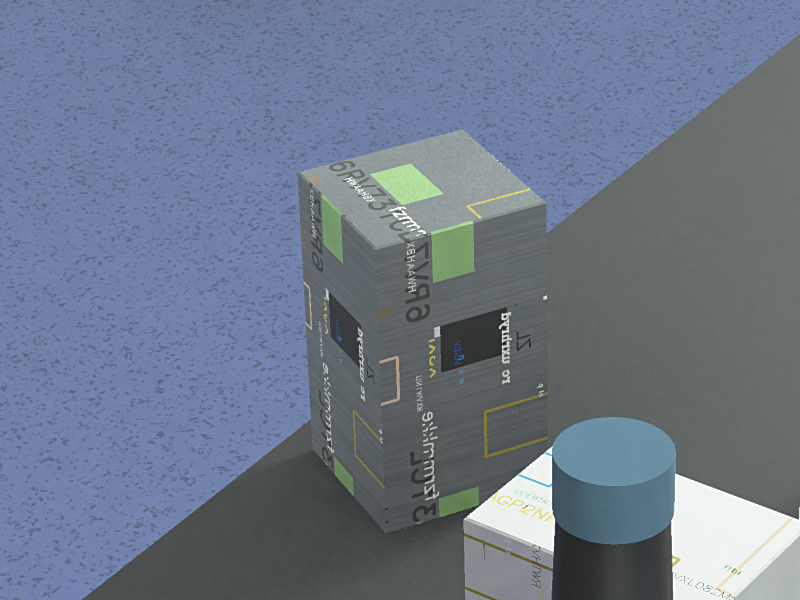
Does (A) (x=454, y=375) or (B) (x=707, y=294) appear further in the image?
(B) (x=707, y=294)

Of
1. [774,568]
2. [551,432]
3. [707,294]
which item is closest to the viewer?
[774,568]

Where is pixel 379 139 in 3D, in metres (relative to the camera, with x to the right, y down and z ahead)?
(-0.023, -0.179, 3.288)

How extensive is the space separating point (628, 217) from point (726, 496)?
487 mm

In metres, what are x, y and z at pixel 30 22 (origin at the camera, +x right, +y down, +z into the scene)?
(-0.448, -0.336, 3.574)

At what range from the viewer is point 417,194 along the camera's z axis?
1.170m

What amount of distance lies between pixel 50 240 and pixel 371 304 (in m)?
1.995

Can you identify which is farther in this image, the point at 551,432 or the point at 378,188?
the point at 551,432

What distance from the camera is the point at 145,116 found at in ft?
10.999

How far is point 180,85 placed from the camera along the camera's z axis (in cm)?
341.7

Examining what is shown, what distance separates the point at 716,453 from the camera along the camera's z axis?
124.8cm

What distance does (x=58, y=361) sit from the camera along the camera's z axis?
9.537 ft

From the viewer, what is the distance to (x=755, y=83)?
5.059 feet

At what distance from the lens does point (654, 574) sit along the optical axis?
0.720m

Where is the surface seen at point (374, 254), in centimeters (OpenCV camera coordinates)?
(-1.0, -1.8, 113.6)

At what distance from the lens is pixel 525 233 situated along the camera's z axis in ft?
3.821

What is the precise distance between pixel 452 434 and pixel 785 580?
285 millimetres

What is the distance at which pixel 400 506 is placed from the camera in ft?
3.938

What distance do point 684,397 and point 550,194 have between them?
6.195ft

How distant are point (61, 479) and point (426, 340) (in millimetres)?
1603

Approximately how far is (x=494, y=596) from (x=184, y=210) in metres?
2.235

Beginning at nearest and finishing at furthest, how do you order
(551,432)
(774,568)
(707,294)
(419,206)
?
(774,568), (419,206), (551,432), (707,294)
